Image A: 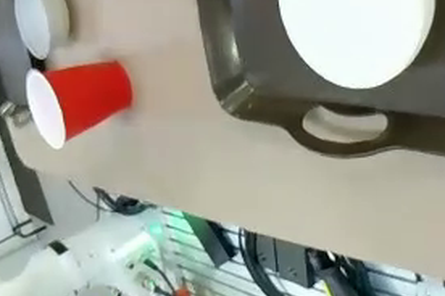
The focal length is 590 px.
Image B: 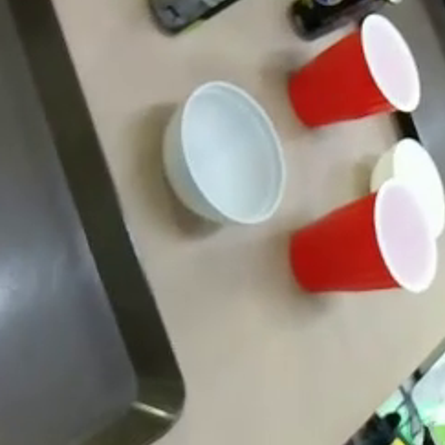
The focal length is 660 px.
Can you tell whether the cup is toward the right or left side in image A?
left
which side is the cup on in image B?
right
